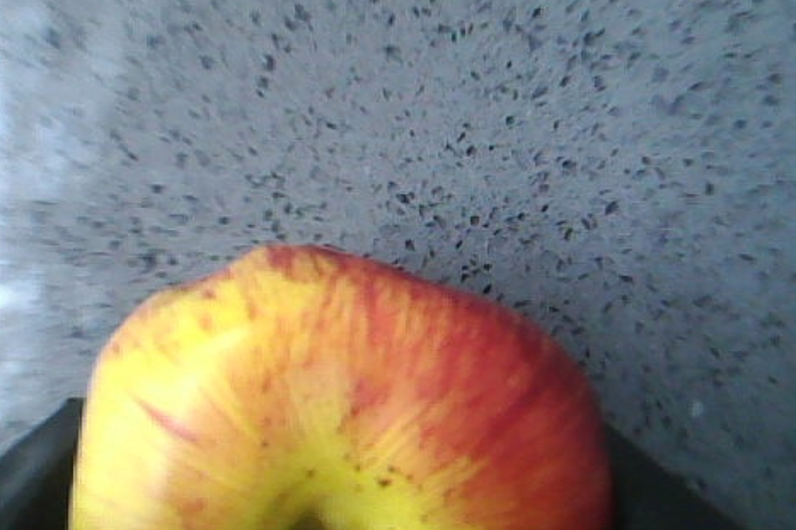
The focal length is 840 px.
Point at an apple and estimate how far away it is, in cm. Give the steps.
Location: (341, 488)
Endpoints: (75, 466), (607, 466)
Size in pixels = 607 - 75 = 532 px
Real size: about 5.9 cm
Distance = focal length * real size / size in pixels = 840 * 5.9 / 532 = 9.3 cm
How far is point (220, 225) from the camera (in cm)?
17.4
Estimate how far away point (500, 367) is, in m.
0.091
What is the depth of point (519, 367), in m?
0.091
